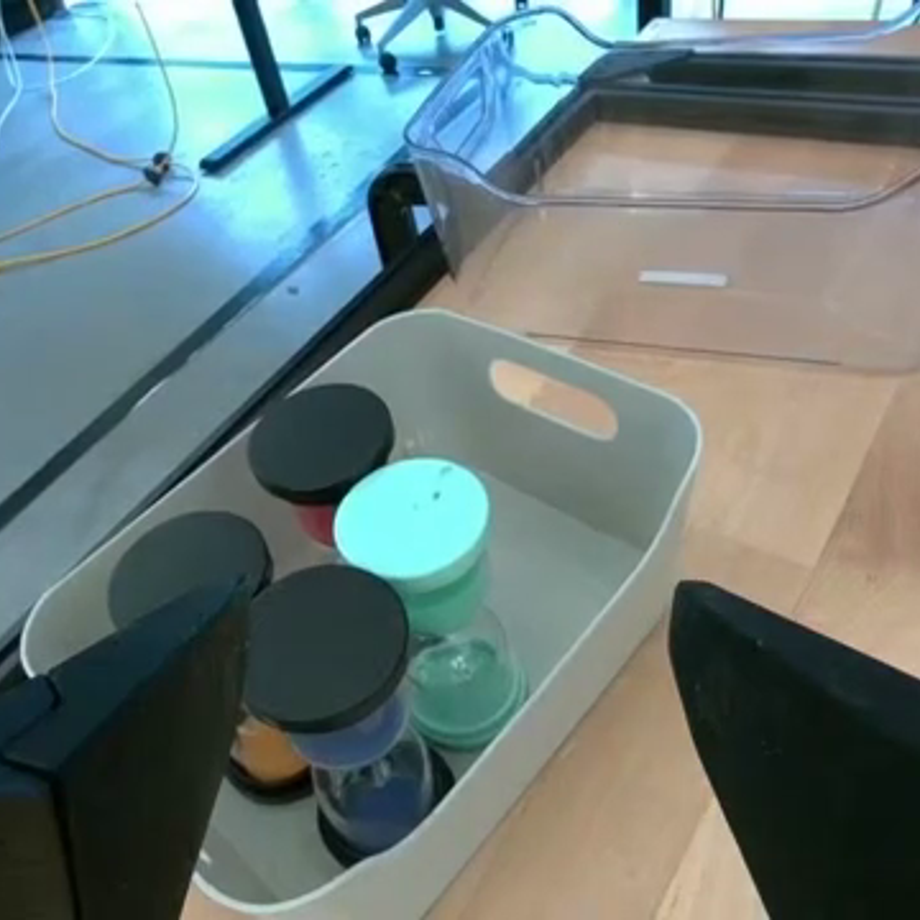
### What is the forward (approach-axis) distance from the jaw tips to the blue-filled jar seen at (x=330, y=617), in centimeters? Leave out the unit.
8.8

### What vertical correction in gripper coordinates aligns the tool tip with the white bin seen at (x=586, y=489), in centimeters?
down: 6.4

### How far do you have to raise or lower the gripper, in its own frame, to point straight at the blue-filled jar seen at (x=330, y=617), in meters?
down: 0.052

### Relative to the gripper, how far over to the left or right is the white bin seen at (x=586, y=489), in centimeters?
right: 7.0

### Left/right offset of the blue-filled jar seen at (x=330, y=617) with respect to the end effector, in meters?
left: 0.023

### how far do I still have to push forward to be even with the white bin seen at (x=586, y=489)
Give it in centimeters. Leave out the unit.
20.7

